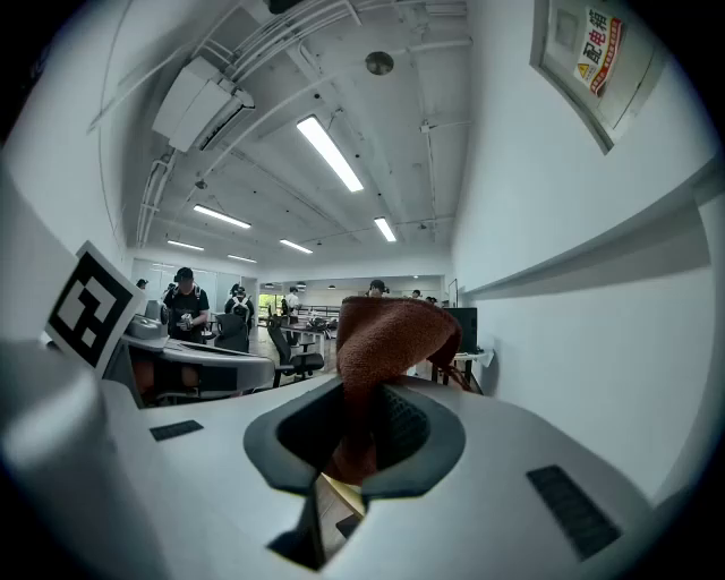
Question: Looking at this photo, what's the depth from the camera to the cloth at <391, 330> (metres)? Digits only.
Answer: 0.095

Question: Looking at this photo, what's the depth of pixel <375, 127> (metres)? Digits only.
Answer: 1.659

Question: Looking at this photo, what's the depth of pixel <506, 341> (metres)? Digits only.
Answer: 1.335

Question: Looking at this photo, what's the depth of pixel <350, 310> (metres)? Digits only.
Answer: 0.112

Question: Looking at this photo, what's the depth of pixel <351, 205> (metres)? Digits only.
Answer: 3.552

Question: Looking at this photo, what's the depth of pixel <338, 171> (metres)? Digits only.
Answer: 1.876

